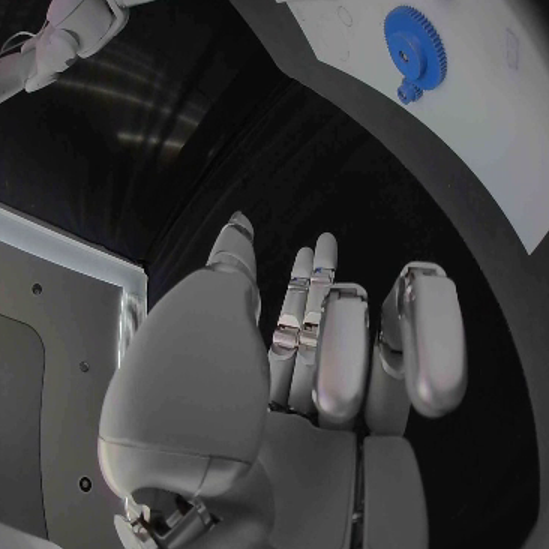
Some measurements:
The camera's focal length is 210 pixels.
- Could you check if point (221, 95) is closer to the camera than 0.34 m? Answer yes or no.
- No
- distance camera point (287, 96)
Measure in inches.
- 27.1 in
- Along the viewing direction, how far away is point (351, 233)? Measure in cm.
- 42.7 cm
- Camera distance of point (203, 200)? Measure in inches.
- 37.3 in
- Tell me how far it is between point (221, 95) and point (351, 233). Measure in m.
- 0.773 m
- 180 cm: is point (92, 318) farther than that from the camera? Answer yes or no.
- No
